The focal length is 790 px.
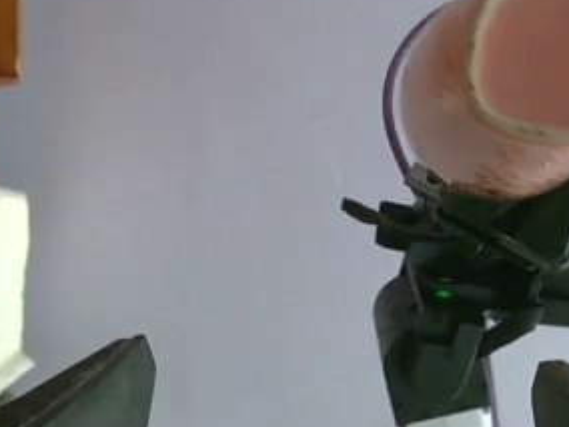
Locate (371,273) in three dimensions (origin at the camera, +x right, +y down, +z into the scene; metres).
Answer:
(0.092, 0.064, 0.817)

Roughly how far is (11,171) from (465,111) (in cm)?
68.6

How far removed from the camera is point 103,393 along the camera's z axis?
0.122 metres

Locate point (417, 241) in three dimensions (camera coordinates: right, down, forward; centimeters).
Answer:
(7.3, 1.6, 42.4)

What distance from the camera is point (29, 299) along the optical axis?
0.832 metres

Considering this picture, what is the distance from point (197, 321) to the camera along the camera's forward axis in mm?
835

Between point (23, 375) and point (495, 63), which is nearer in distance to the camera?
point (495, 63)

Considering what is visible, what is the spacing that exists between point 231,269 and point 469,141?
630 millimetres

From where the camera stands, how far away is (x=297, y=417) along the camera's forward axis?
85.1cm

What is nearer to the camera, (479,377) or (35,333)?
(479,377)

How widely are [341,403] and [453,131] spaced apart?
676 mm

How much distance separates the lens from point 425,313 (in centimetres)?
41.5

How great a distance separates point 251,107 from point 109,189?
6.56 inches

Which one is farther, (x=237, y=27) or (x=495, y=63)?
(x=237, y=27)

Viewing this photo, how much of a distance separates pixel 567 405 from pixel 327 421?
2.487 feet

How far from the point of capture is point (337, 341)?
2.734 feet

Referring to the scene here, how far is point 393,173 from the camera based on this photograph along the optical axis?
0.800 meters

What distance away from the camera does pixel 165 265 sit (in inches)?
32.47

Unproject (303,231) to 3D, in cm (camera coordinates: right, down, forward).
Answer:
(2.1, 2.0, 81.4)

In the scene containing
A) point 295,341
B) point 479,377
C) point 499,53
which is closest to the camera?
point 499,53

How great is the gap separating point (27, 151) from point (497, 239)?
1.941 feet

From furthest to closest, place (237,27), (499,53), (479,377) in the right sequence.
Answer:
(237,27), (479,377), (499,53)

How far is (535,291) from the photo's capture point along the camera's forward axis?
412 mm
